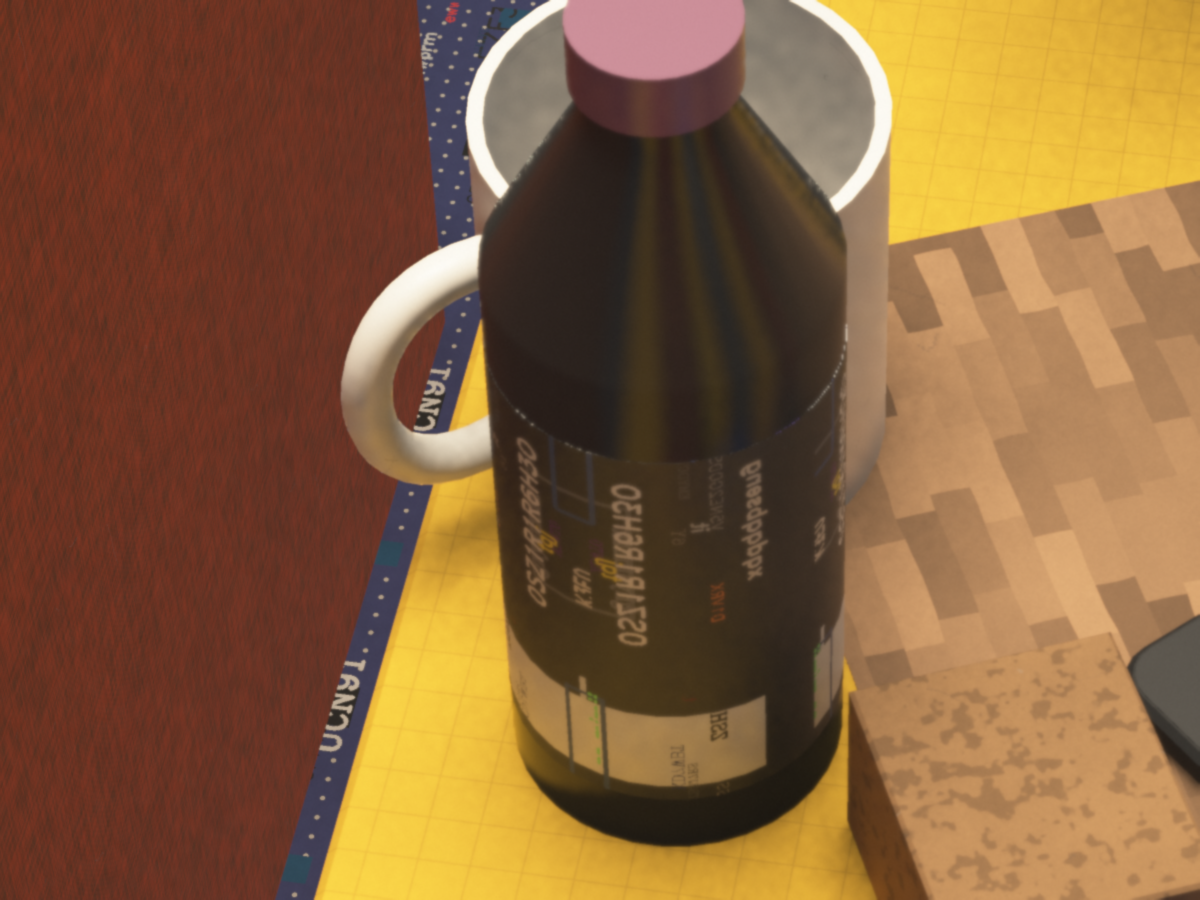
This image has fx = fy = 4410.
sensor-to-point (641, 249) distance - 737 millimeters
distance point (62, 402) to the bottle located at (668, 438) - 803 millimeters
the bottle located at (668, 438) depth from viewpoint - 754 millimeters
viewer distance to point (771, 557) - 786 millimeters
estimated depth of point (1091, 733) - 804 millimeters
